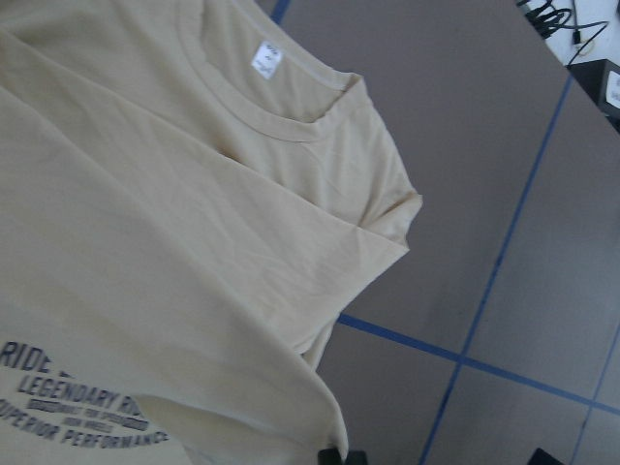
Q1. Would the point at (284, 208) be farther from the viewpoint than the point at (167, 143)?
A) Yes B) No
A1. A) Yes

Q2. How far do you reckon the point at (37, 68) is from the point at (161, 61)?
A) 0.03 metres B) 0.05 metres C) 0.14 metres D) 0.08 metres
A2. D) 0.08 metres

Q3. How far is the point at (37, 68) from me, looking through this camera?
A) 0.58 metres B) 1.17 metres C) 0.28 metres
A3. C) 0.28 metres

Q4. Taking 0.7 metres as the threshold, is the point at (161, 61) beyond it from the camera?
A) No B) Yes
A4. A) No

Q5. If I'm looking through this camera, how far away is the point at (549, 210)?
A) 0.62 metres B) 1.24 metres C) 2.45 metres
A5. A) 0.62 metres

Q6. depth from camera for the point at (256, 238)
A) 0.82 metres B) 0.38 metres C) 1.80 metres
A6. B) 0.38 metres

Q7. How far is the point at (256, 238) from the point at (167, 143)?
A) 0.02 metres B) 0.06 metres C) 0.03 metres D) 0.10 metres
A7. D) 0.10 metres

